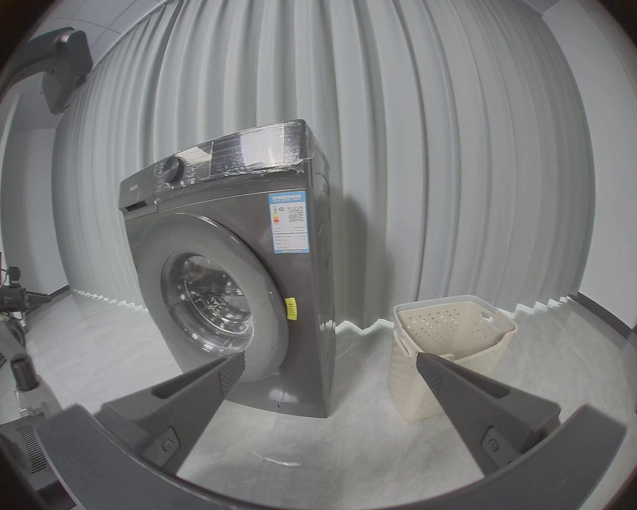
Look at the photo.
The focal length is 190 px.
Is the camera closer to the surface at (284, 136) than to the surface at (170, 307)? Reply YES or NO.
YES

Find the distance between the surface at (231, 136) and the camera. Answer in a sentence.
I'd say 0.297 m.

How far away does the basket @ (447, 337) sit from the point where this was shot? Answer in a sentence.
Its depth is about 0.614 m.

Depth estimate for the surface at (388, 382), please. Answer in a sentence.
The camera is 0.625 m from the surface at (388, 382).

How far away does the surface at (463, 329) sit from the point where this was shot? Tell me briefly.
Roughly 0.589 m.

